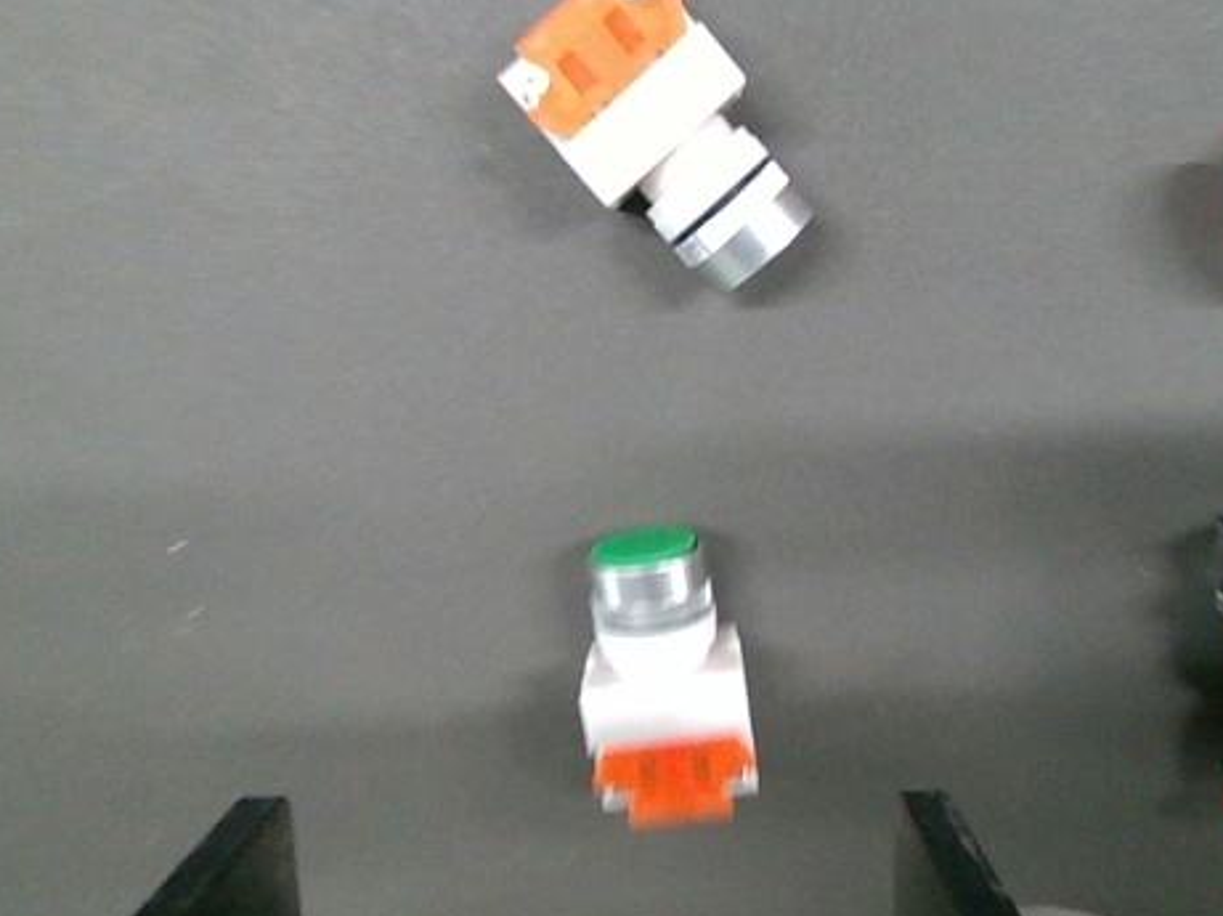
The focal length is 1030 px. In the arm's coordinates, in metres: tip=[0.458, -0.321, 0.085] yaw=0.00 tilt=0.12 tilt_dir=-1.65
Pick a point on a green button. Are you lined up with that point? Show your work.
Green button: at (659, 542)
Where the gripper would land: (619, 695)
Gap right in the picture: about 0.009 m
Gap up in the picture: about 0.031 m
Picture right, in the arm's axes = (cos(yaw), sin(yaw)) = (cos(0.00), sin(0.00)) = (1.000, 0.000)
Picture up, in the arm's axes = (-sin(yaw), cos(yaw)) = (0.000, 1.000)
Move = gap right * picture right + gap up * picture up = 0.009 * (1.000, 0.000) + 0.031 * (0.000, 1.000) = (0.009, 0.031) m
Target = tip + move = (0.458, -0.321) + (0.009, 0.031) = (0.467, -0.290) m
Distance to move = sqrt(0.009^2 + 0.031^2) = 0.032 m
Lined up (within 0.02 m)? 0.032 >= 0.02, so no
